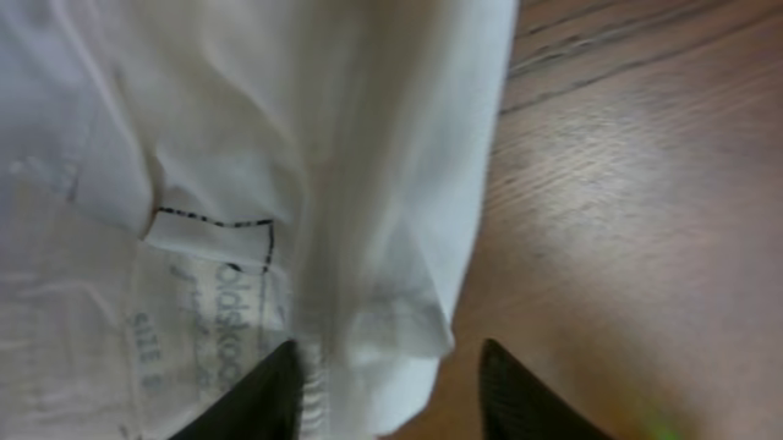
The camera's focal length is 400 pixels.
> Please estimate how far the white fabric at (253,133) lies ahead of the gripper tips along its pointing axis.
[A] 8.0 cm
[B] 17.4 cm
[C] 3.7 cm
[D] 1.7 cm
C
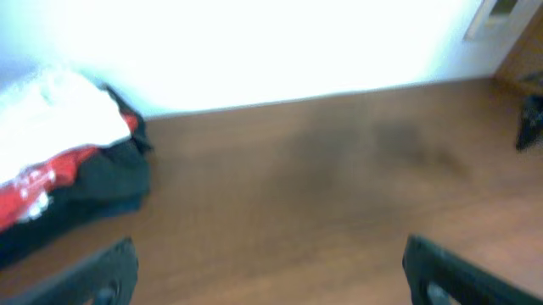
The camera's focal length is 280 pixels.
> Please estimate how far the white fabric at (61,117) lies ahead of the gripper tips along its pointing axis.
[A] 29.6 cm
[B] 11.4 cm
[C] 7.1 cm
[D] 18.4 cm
A
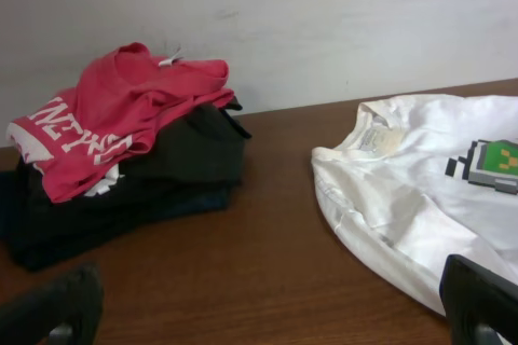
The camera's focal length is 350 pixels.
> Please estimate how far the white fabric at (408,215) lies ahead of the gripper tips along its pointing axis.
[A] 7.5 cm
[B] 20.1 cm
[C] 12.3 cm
B
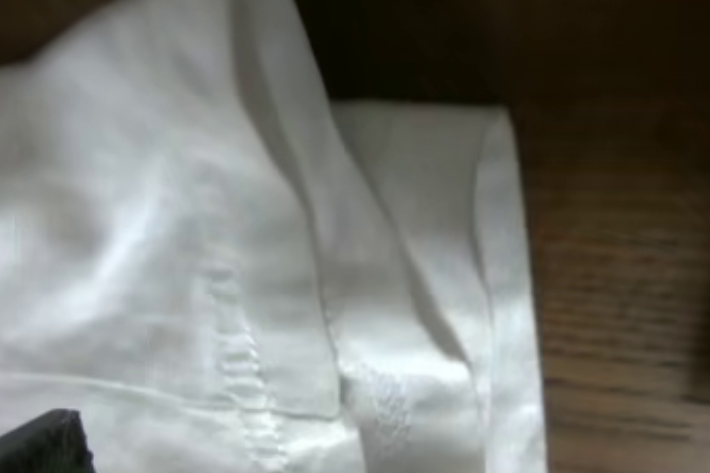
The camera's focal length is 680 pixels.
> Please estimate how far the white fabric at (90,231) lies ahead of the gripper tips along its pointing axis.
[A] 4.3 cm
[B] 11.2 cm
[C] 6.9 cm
A
